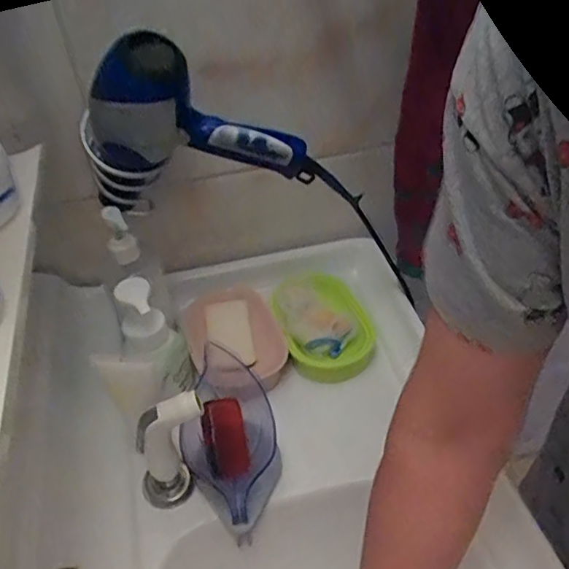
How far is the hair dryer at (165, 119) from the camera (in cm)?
55.2
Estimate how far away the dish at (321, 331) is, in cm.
69.9
